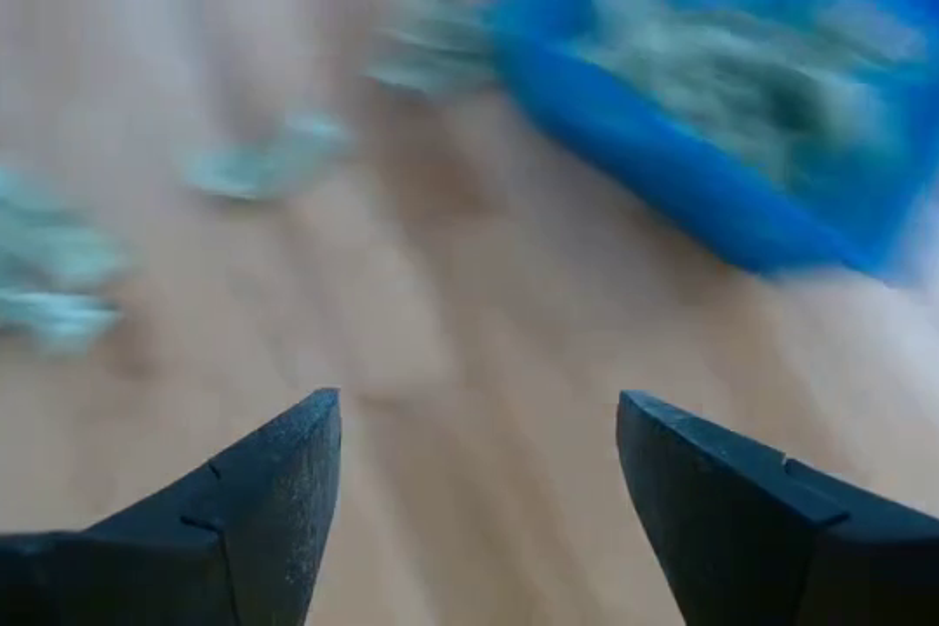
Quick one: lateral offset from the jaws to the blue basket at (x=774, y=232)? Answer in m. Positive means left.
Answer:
-0.104
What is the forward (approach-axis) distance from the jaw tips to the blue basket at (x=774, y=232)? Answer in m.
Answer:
0.091
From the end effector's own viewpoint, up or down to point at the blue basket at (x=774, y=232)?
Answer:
up
